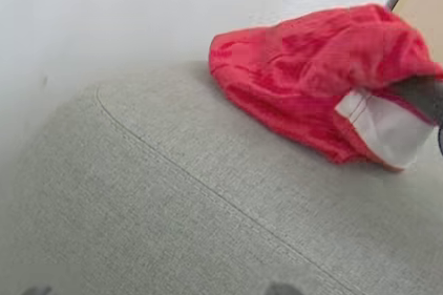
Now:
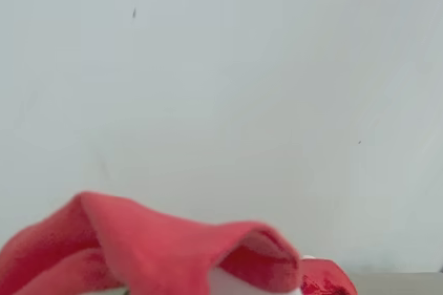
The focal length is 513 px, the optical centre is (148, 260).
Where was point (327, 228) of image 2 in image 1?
[272, 6]
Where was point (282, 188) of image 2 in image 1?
out of view
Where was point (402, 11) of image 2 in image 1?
out of view
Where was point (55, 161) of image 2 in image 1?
out of view
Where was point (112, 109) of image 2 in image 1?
out of view
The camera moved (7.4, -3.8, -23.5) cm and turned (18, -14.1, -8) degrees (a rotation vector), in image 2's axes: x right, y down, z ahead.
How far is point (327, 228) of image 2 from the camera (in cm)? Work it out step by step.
In image 1: (272, 6)
Lens distortion: small
Without the rotation = (272, 6) rotated by (-18, 14.1, 8) degrees = (422, 198)
Shift in x = 422 - 327 = 95 px
Pixels from centre = 422 - 148 = 274 px
Depth = (focal length * move right - pixels from centre * move ahead) / shift = (513 * 7.4 - 274 * (-23.5)) / 95 = (3796.2 - (-6439)) / 95 = 10235.2 / 95 = 107.7 cm
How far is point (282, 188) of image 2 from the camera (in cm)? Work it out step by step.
In image 1: out of view, so can't triangulate
Depth: about 89.5 cm
